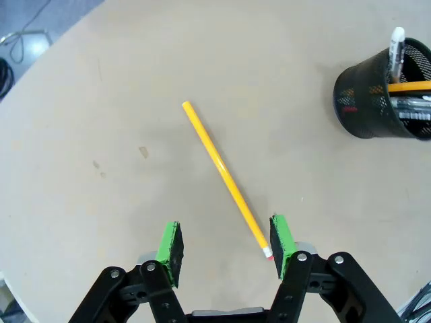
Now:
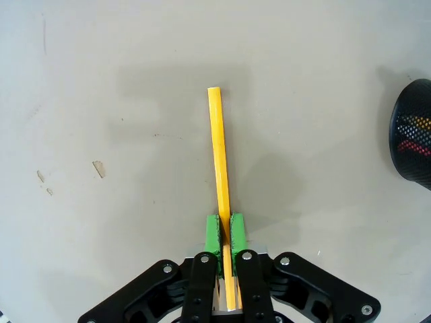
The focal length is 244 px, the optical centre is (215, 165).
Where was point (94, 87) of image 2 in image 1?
[138, 99]
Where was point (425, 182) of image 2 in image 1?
[365, 130]
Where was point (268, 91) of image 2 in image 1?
[246, 90]
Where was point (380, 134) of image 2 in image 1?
[327, 107]
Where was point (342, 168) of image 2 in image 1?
[304, 133]
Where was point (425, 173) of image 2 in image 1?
[361, 122]
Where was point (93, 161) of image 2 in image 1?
[139, 147]
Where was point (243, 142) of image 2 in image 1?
[235, 123]
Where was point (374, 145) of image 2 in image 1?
[324, 115]
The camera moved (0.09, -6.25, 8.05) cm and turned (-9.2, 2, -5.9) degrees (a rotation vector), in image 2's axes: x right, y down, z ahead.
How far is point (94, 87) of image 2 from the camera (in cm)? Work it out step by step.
In image 1: (138, 99)
Lens distortion: too large to triangulate
Depth by eye ≈ 13.8 cm
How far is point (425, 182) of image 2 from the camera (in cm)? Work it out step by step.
In image 1: (365, 130)
Lens distortion: too large to triangulate
Depth by eye ≈ 11.9 cm
